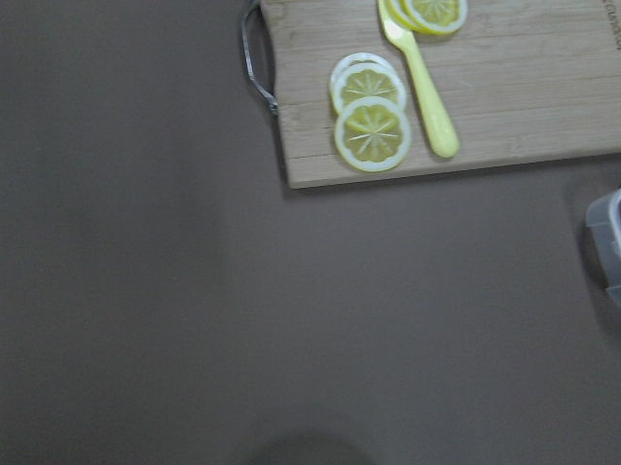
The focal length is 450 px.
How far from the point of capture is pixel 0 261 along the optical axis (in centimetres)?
34.0

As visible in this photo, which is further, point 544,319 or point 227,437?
point 544,319

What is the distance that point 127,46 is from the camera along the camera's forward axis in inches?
14.92

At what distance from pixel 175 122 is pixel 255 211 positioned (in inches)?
3.90

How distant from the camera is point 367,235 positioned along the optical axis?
364mm

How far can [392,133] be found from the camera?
0.354 metres

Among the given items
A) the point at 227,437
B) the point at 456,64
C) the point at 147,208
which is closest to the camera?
the point at 227,437

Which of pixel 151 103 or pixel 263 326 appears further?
pixel 151 103

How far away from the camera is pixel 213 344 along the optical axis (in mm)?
340

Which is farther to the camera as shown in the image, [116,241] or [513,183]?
[513,183]

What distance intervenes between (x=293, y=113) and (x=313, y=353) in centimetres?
18.9

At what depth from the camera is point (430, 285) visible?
360 mm

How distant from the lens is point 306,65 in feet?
1.214

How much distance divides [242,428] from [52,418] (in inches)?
5.36

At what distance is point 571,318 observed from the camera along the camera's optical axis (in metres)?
0.364

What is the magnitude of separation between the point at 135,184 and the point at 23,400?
6.94 inches

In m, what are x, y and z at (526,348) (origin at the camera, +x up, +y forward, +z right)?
(-0.092, 0.356, 0.170)

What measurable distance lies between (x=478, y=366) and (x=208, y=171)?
0.859 feet

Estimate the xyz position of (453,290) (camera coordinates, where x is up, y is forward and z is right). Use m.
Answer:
(-0.046, 0.361, 0.114)

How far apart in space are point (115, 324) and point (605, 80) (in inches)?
17.72

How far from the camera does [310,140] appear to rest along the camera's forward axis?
1.176ft

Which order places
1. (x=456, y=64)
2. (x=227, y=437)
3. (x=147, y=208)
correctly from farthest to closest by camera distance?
(x=456, y=64) > (x=147, y=208) > (x=227, y=437)

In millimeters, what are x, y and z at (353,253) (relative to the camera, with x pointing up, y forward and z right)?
(-17, 361, 34)
